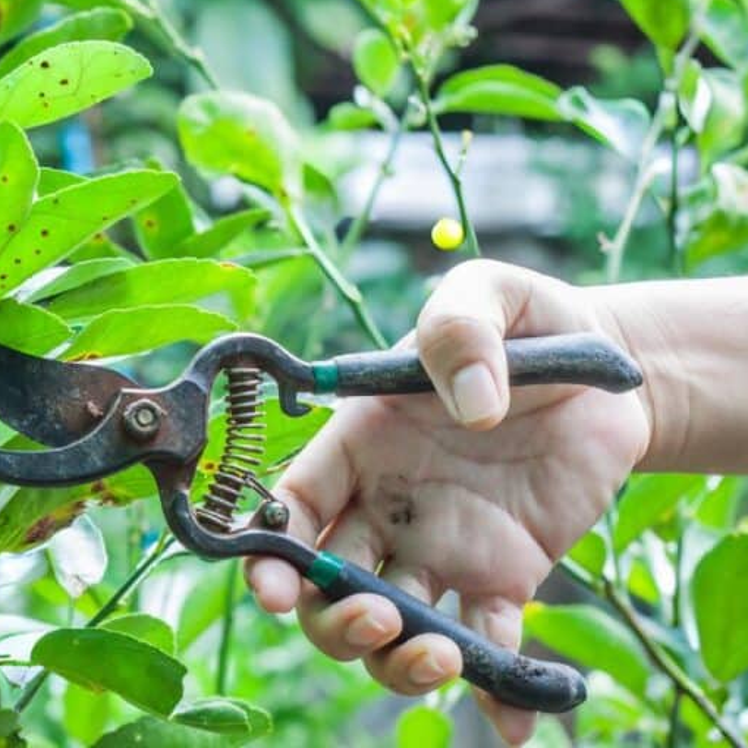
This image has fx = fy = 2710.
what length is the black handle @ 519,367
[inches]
around 3.4 inches
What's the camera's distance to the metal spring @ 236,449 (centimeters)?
around 72.8 centimeters
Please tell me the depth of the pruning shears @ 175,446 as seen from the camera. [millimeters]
around 719 millimeters
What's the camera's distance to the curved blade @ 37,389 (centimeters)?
around 69.7 centimeters
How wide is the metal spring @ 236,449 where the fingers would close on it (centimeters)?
around 1.1 centimeters
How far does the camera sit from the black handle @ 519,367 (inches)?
around 29.1 inches
